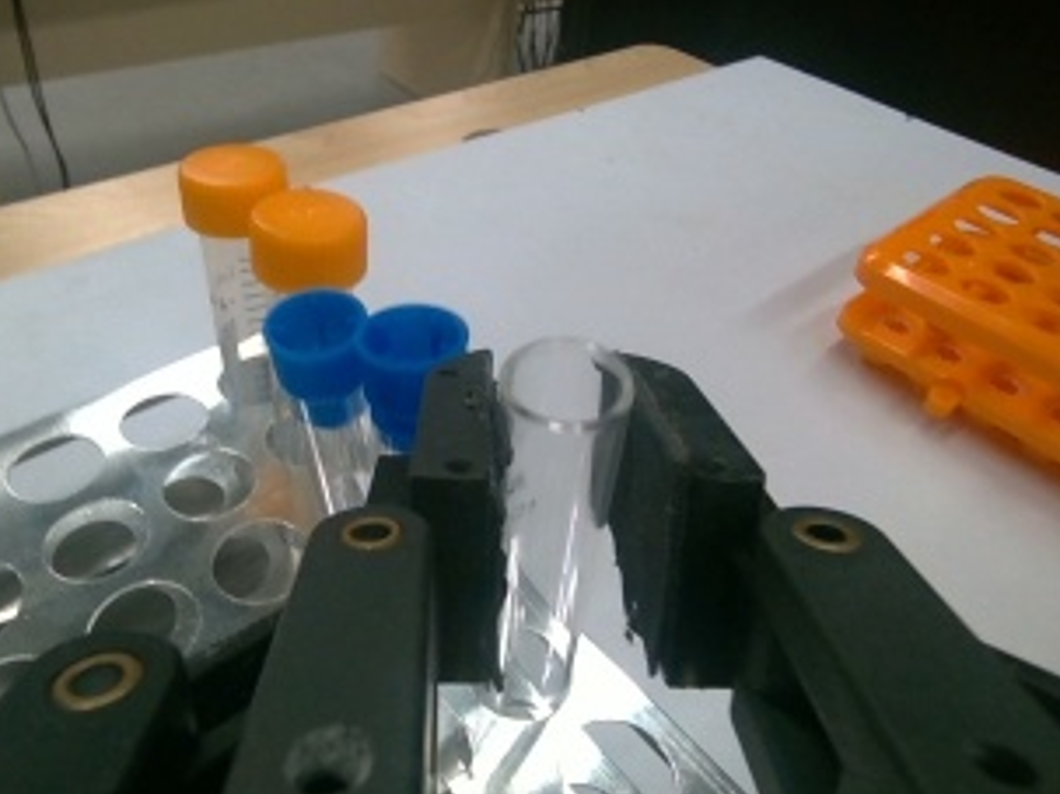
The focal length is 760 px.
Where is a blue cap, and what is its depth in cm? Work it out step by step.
Position in the image: (414, 337)
Edges: (371, 415), (432, 305)
Apparent size = sqrt((432 - 371)^2 + (415 - 305)^2) = 126 px
Physical size ≈ 1.6 cm
Distance = focal length * physical size / apparent size = 760 * 1.6 / 126 = 9.7 cm
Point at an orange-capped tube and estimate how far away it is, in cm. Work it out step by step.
Position in the image: (309, 222)
Edges: (250, 241), (365, 241)
Apparent size = 365 - 250 = 115 px
Physical size ≈ 2.0 cm
Distance = focal length * physical size / apparent size = 760 * 2.0 / 115 = 13.2 cm
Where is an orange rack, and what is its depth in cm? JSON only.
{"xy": [1037, 309], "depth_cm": 27.1}
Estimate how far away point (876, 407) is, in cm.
29.9
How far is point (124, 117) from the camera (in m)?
1.951
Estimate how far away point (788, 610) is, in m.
0.066
